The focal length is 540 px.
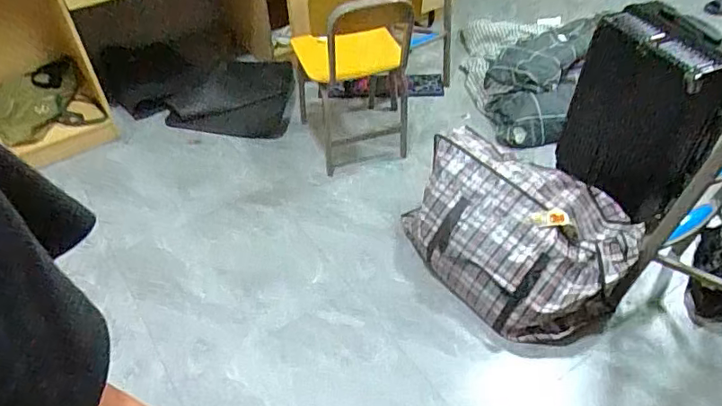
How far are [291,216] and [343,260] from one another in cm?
26.9

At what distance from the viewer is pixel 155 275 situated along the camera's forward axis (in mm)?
1736

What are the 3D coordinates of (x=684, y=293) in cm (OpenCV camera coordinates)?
(96.3, 26.8, 159.3)

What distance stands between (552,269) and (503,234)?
16.2cm

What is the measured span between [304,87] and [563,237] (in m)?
1.404

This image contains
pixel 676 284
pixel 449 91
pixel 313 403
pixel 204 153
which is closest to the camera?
pixel 313 403

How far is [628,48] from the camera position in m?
1.638

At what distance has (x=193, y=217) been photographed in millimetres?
1944

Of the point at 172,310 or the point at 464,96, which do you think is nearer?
the point at 172,310

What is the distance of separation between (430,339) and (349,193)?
0.658 meters

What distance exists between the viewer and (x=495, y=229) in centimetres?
154.5

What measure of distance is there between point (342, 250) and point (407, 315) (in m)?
0.335

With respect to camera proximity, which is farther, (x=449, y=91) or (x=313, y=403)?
(x=449, y=91)

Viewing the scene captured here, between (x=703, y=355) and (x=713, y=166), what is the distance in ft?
2.049

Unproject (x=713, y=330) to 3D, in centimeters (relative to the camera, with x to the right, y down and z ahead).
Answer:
(101.9, 36.7, 154.8)

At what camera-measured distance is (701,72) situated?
4.583 ft

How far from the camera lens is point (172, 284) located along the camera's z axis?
171.9cm

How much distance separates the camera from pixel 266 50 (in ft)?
8.221

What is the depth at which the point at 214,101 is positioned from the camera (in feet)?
8.351

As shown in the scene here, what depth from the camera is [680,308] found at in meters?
1.597

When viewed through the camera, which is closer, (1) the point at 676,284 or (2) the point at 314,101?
(1) the point at 676,284

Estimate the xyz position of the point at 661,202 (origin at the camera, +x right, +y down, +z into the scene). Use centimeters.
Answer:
(93.4, -0.1, 166.5)

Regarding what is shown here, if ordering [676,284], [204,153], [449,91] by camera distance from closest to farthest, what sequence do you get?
[676,284] < [204,153] < [449,91]
